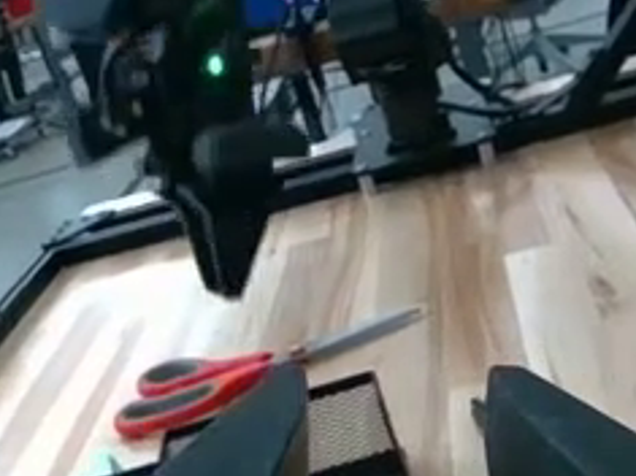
### Who's closer to the camera, the spot at pixel <215, 201> or the spot at pixel <17, 193>?
[A] the spot at pixel <215, 201>
[B] the spot at pixel <17, 193>
A

### How much farther than the spot at pixel <266, 390> is the spot at pixel <285, 334> from the camera?
[A] 19.3cm
[B] 49.0cm
[C] 30.8cm
B

### Please identify which of the spot at pixel <358, 66> and the spot at pixel <220, 109> is nearest the camera.
[A] the spot at pixel <358, 66>
[B] the spot at pixel <220, 109>
B

